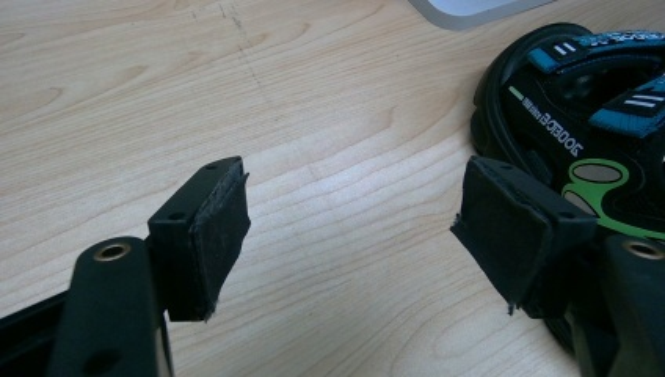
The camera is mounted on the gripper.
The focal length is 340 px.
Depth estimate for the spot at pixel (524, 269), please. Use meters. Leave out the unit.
0.077
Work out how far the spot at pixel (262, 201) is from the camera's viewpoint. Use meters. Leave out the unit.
0.179
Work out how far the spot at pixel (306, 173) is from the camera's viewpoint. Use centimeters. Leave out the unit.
18.9
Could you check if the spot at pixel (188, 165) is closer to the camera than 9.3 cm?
nope
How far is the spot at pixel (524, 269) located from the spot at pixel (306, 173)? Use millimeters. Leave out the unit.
129
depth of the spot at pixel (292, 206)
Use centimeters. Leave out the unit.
17.9
